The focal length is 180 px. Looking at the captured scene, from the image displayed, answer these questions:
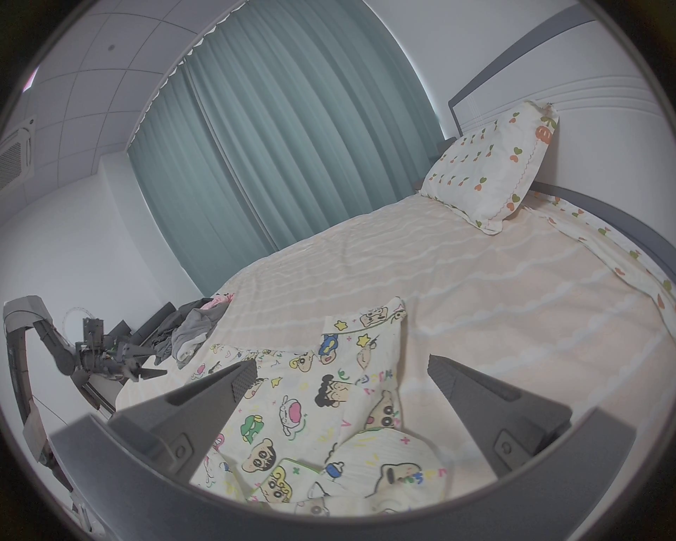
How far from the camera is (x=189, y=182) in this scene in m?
1.478

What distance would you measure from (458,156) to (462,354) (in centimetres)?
81.3

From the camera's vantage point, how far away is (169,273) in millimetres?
1932

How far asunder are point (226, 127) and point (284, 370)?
1929mm

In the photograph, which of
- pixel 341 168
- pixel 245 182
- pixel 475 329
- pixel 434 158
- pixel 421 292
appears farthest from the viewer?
pixel 245 182

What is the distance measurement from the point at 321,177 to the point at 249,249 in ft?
3.357

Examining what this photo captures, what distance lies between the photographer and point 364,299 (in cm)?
36.8

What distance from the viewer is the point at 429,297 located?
10.99 inches

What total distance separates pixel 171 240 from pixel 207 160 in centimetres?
131.6

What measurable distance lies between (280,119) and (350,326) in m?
1.608

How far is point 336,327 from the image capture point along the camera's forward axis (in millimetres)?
309

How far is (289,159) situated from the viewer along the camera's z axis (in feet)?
4.267

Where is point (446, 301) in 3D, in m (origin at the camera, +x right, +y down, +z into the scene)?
(0.168, 0.047, 0.253)

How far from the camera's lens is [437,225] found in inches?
19.78

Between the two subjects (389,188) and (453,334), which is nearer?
(453,334)

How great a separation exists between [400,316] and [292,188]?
1.462 meters

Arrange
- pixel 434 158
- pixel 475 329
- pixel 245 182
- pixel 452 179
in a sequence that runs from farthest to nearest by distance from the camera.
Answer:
pixel 245 182
pixel 434 158
pixel 452 179
pixel 475 329

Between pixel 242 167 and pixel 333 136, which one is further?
pixel 242 167

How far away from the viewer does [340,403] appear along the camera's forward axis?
199mm

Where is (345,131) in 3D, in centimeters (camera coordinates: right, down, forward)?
(5.6, -102.2, 114.3)

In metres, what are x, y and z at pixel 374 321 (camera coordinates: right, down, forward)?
(0.062, 0.085, 0.296)

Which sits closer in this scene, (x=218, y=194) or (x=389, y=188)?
(x=389, y=188)

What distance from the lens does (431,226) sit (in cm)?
51.7
